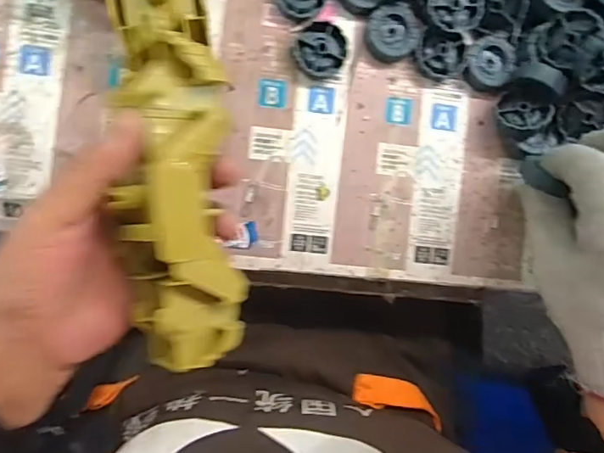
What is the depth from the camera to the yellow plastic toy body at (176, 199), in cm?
25.6
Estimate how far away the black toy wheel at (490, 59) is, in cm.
38.3
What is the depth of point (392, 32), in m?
0.367
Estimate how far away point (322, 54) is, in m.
0.361
